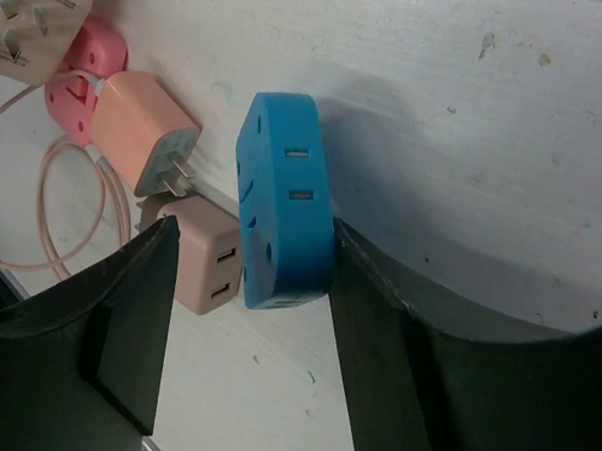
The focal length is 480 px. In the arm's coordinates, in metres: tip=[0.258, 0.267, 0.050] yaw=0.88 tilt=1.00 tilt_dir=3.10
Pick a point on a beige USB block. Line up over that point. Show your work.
Beige USB block: pixel (203, 262)
Spot straight below the gripper: (250, 229)
Error right in the picture ≈ -0.040 m
Error up in the picture ≈ -0.024 m
Picture right, in the arm's axes = (cos(yaw), sin(yaw)) = (cos(0.88), sin(0.88)) = (0.637, 0.771)
Picture up, in the arm's axes = (-sin(yaw), cos(yaw)) = (-0.771, 0.637)
Move = error right × picture right + error up × picture up = -0.040 × (0.637, 0.771) + (-0.024) × (-0.771, 0.637) = (-0.007, -0.046) m
New position = tip + move = (0.258, 0.267) + (-0.007, -0.046) = (0.251, 0.221) m
Length of the move = √((-0.007)² + (-0.046)²) = 0.047 m
Lined up already (within 0.02 m)? 0.047 ≥ 0.02, so no
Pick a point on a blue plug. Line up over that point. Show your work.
Blue plug: pixel (281, 203)
Spot straight below the gripper: (250, 229)
Error right in the picture ≈ 0.020 m
Error up in the picture ≈ 0.013 m
Picture right, in the arm's axes = (cos(yaw), sin(yaw)) = (cos(0.88), sin(0.88)) = (0.637, 0.771)
Picture up, in the arm's axes = (-sin(yaw), cos(yaw)) = (-0.771, 0.637)
Move = error right × picture right + error up × picture up = 0.020 × (0.637, 0.771) + 0.013 × (-0.771, 0.637) = (0.003, 0.024) m
New position = tip + move = (0.258, 0.267) + (0.003, 0.024) = (0.261, 0.291) m
Length of the move = √(0.003² + 0.024²) = 0.024 m
Lined up already (within 0.02 m)? 0.024 ≥ 0.02, so no
